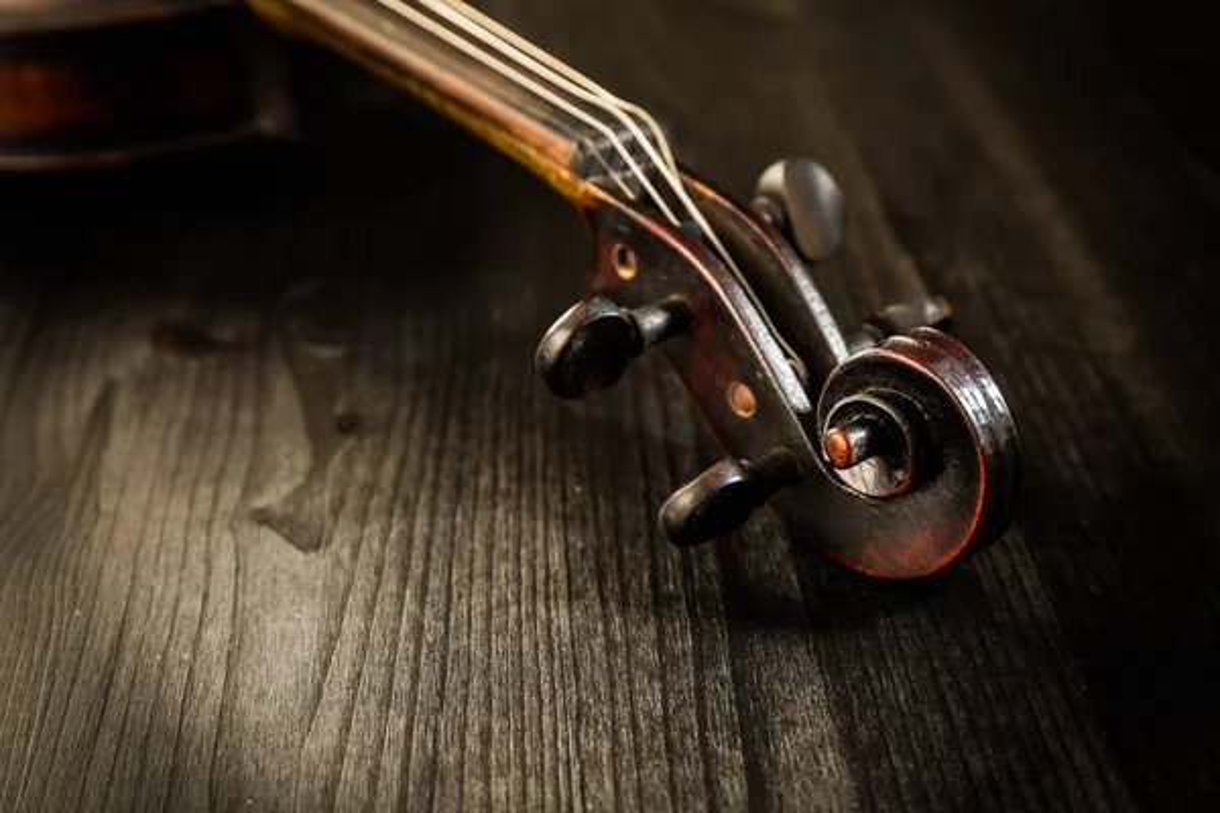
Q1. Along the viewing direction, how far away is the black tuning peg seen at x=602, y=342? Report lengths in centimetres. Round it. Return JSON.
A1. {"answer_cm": 37}

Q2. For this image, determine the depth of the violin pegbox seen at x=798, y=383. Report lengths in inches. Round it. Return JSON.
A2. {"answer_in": 15}

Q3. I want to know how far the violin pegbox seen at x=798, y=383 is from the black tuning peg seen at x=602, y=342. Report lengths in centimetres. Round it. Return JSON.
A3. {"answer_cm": 4}

